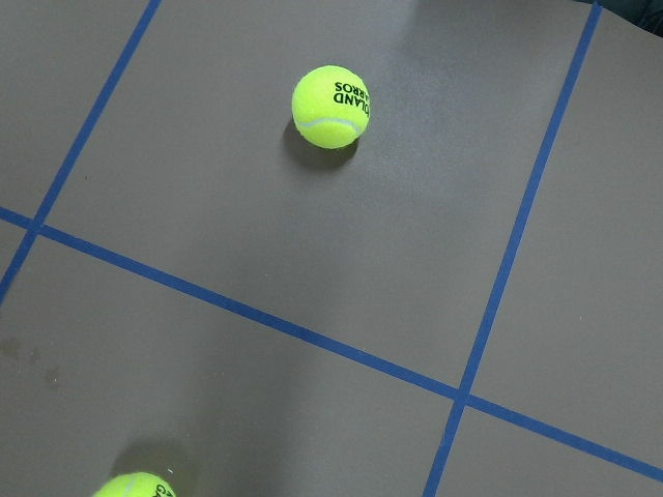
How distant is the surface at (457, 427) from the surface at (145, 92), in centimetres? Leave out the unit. 41.1
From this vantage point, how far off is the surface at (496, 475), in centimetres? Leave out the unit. 40.2
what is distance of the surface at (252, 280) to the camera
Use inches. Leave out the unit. 16.6
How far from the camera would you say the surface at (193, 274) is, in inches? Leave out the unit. 16.5
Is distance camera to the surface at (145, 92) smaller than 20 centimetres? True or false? false
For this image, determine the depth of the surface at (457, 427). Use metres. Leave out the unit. 0.407
